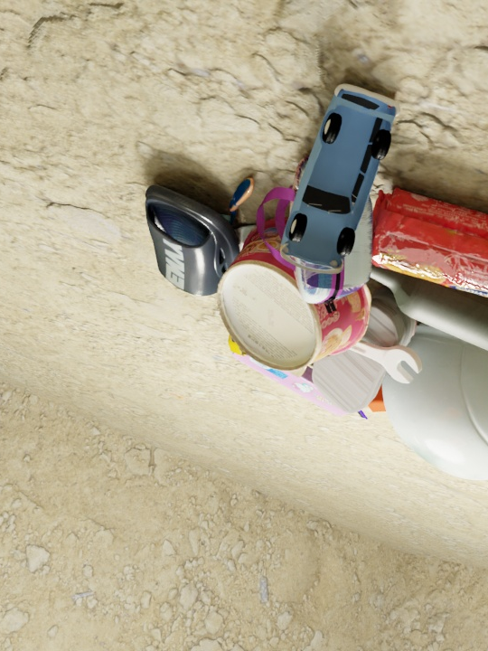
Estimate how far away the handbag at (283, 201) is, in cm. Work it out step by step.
Edges: (272, 189), (364, 286)
True size across the view ≈ 13.1 cm
Size in pixels = √((364 - 272)² + (286 - 189)²) = 134 px
Focal length ≈ 830 px
Depth = focal length · true size / size in pixels = 830 · 13.1 / 134 = 81.1 cm
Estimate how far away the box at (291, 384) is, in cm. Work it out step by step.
Edges: (238, 352), (347, 414)
True size across the view ≈ 20.2 cm
Size in pixels = √((347 - 238)² + (414 - 352)²) = 125 px
Depth = focal length · true size / size in pixels = 830 · 20.2 / 125 = 134.1 cm
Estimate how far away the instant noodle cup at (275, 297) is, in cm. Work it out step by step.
Edges: (222, 276), (354, 345)
True size across the view ≈ 16.7 cm
Size in pixels = √((354 - 222)² + (345 - 276)²) = 149 px
Depth = focal length · true size / size in pixels = 830 · 16.7 / 149 = 93.0 cm
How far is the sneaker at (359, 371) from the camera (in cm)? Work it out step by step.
Edges: (402, 312), (327, 401)
True size across the view ≈ 14.6 cm
Size in pixels = √((402 - 327)² + (401 - 312)²) = 116 px
Depth = focal length · true size / size in pixels = 830 · 14.6 / 116 = 104.5 cm
